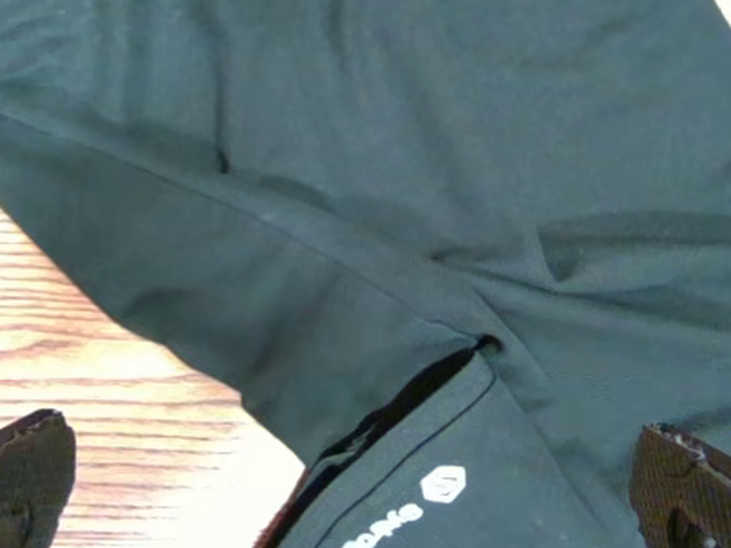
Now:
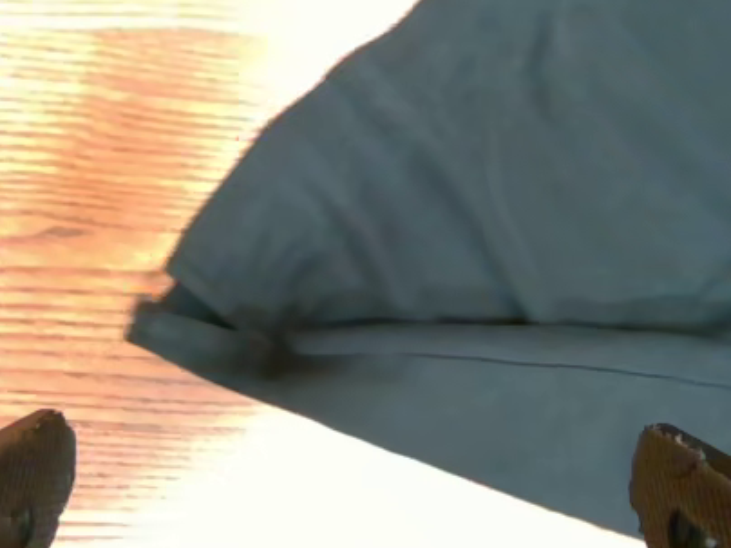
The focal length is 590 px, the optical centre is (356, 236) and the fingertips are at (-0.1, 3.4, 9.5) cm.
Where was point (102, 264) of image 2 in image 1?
[89, 374]
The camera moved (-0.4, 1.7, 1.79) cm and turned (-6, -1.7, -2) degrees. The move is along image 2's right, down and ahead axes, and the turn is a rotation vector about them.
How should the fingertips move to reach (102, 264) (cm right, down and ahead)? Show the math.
Match in image 1: (89, 374)
Lens distortion: small
Corrected for the turn = (89, 374) rotated by (6, 1.7, 2) degrees = (111, 300)
Shift in y = 300 − 264 = 36 px
Pixels from centre = 300 − 236 = 64 px
Depth = (focal length × move down − pixels from centre × move ahead) / shift = (590 × 1.7 − 64 × 1.79) / 36 = (1003 − 114.56) / 36 = 888.44 / 36 = 24.7 cm
Right of the camera = (x − centre x) × depth / focal length = (102 − 356) × 24.7 / 590 = -10.6 cm
Down from the camera = (y − centre y) × depth / focal length = (264 − 236) × 24.7 / 590 = 1.2 cm
From the fingertips = (right, down, depth) − fingertips = (-10.6, 1.2, 24.7) − (-0.1, 3.4, 9.5) = (-10.5, -2.2, 15.2) cm
Between the fingers? no
